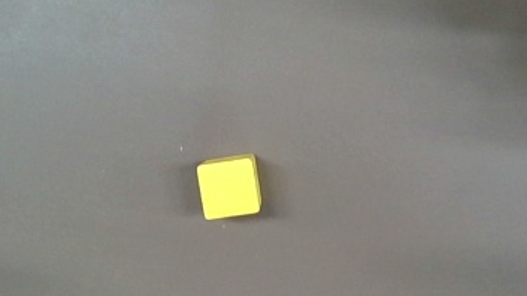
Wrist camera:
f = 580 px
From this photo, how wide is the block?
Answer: 2 inches
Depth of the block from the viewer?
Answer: 20 inches
